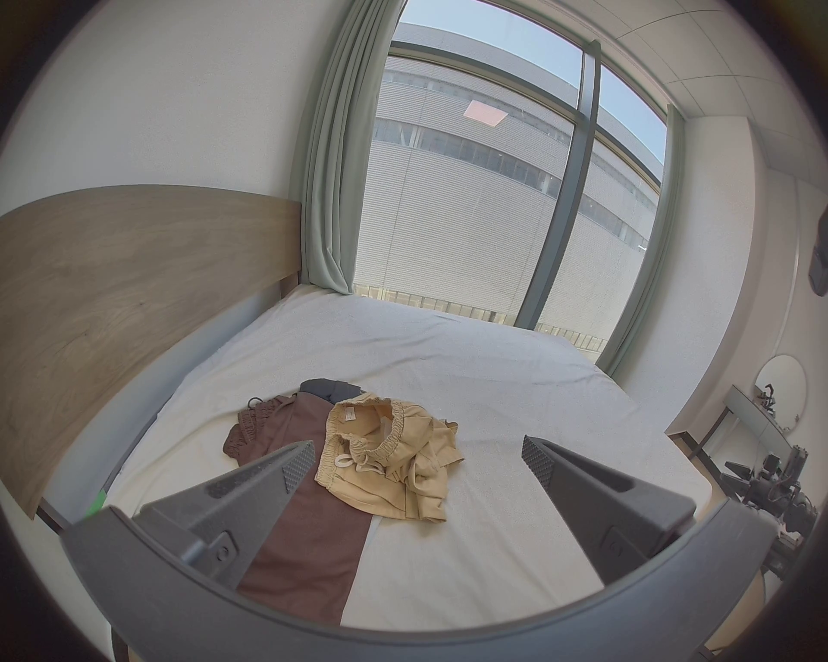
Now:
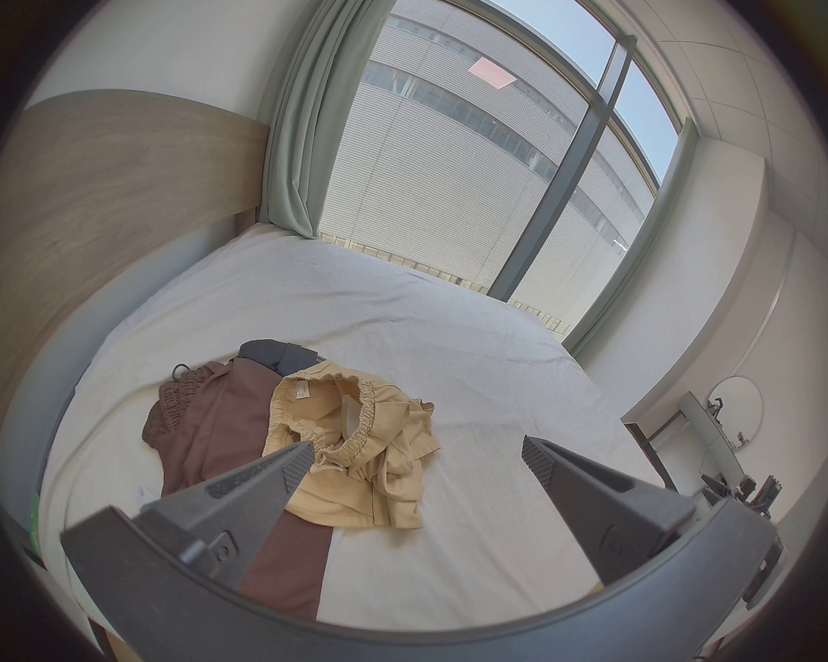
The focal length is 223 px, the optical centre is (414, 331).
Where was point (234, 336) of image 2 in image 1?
[294, 377]
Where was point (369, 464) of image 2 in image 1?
[402, 468]
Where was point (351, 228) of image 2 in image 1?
[381, 282]
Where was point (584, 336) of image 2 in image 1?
[619, 349]
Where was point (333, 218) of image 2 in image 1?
[364, 275]
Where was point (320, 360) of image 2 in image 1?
[362, 392]
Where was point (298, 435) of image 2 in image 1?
[348, 442]
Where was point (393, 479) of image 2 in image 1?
[422, 480]
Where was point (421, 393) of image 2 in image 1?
[447, 415]
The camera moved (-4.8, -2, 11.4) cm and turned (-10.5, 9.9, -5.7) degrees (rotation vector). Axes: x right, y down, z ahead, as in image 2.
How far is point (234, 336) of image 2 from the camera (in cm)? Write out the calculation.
Match in image 1: (294, 377)
Lens distortion: too large to triangulate
Depth by eye: about 40.0 cm
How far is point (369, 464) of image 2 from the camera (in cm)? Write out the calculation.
Match in image 1: (402, 468)
Lens distortion: too large to triangulate
Depth by eye: about 30.7 cm
